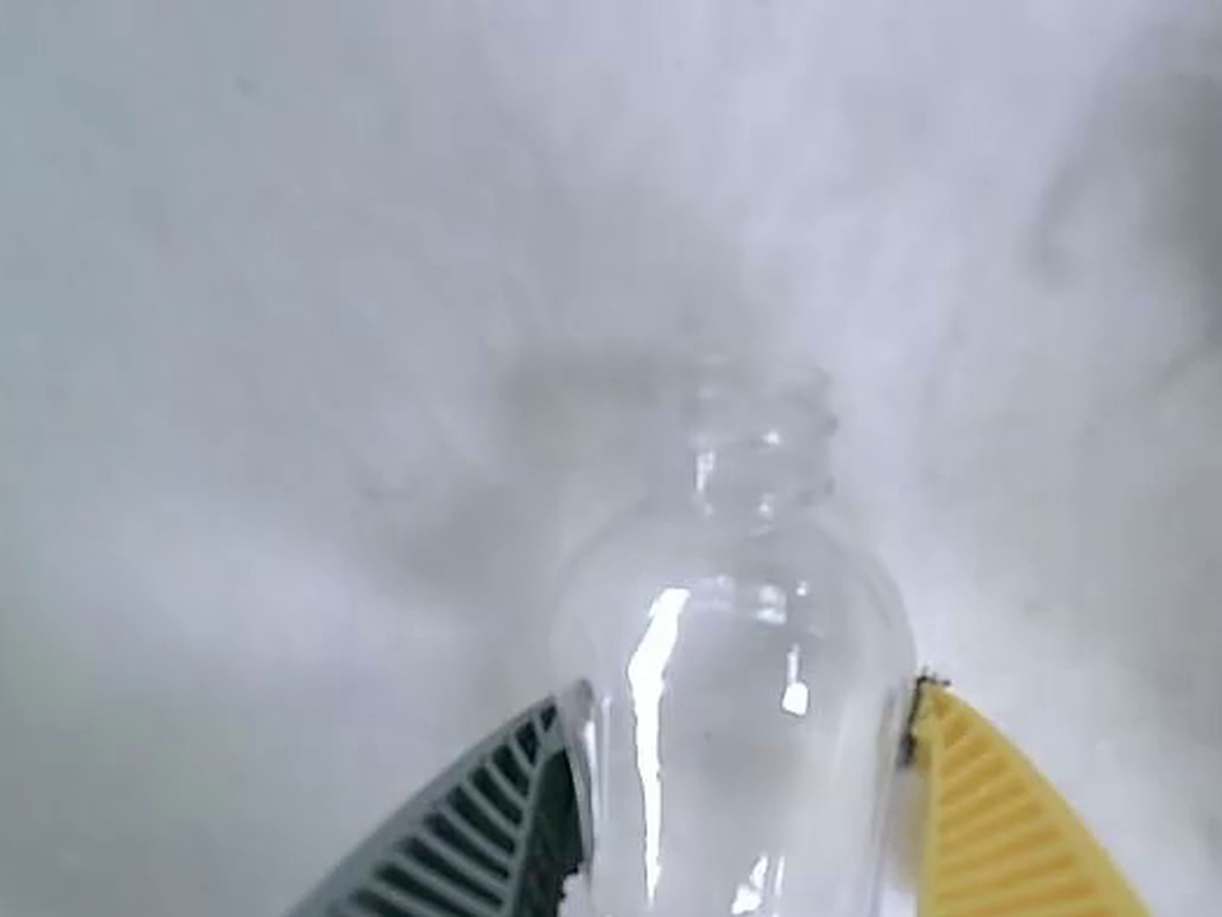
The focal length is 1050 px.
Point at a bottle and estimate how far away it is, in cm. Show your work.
Pixel: (741, 641)
Endpoints: (592, 744), (897, 744)
Span in the image = 897 - 592 = 305 px
True span ~ 3.7 cm
Depth = focal length * true span / span in the image = 1050 * 3.7 / 305 = 12.7 cm
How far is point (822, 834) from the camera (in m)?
0.129
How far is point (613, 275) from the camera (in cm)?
12.1
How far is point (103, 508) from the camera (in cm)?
13.4
